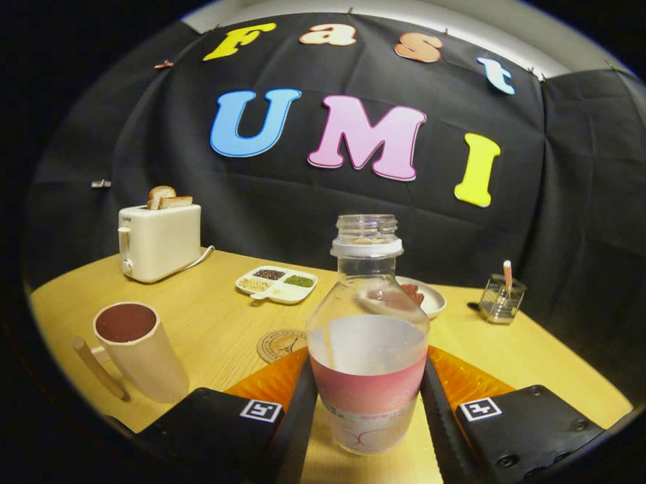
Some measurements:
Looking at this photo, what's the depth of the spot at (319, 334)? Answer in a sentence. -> The range from the camera to the spot at (319, 334) is 10.1 centimetres.
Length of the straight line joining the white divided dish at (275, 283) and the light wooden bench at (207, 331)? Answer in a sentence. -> The white divided dish at (275, 283) and the light wooden bench at (207, 331) sit about 16.3 centimetres from each other.
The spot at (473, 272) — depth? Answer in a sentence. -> Relative to the camera, the spot at (473, 272) sits at a depth of 69.6 centimetres.
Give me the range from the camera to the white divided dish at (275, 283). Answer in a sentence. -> The white divided dish at (275, 283) has a depth from the camera of 41.0 centimetres.
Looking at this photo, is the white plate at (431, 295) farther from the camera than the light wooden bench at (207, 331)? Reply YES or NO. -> YES
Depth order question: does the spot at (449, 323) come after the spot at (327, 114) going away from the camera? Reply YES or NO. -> NO
